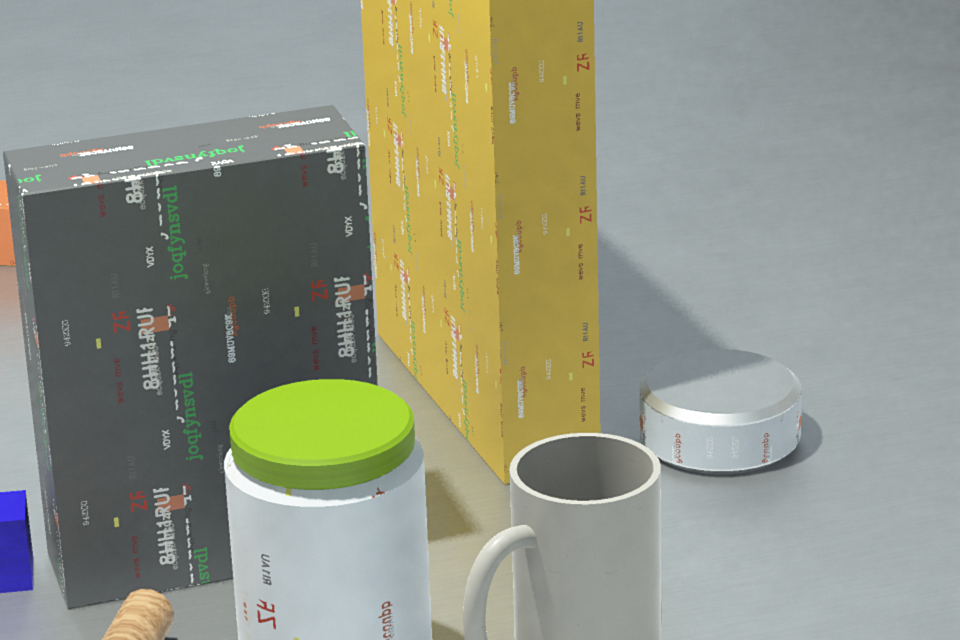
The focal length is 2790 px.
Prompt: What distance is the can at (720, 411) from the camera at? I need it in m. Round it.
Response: About 1.4 meters

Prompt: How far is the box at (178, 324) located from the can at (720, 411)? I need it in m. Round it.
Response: About 0.3 meters

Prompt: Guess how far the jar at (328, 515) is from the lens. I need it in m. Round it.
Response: About 1.2 meters

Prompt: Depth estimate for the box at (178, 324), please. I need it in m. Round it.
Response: About 1.3 meters

